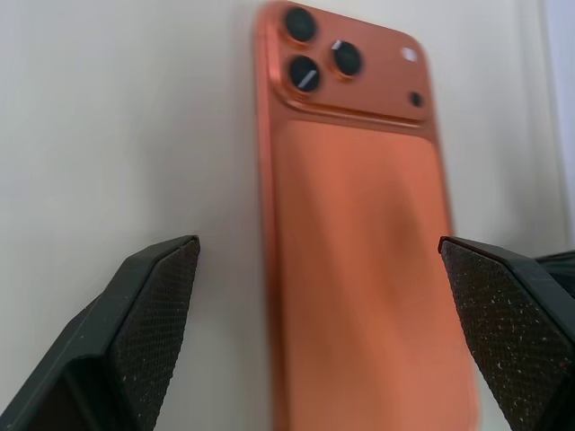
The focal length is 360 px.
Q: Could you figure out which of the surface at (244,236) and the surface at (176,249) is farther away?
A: surface at (244,236)
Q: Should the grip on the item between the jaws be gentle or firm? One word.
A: Gentle
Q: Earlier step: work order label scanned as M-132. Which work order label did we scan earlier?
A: The scanned work order label was M-132.
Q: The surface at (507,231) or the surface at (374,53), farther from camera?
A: surface at (507,231)
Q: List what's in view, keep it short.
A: Orange phone, two dark gripper fingers, pale surface
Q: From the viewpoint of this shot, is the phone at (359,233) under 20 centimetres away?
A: Yes
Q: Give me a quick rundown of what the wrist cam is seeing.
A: An orange phone lies back side up on a pale surface, with its camera bump toward the top of the view. Two dark gripper fingers with textured pads come in from the lower left and right. The phone runs out of frame at the bottom.
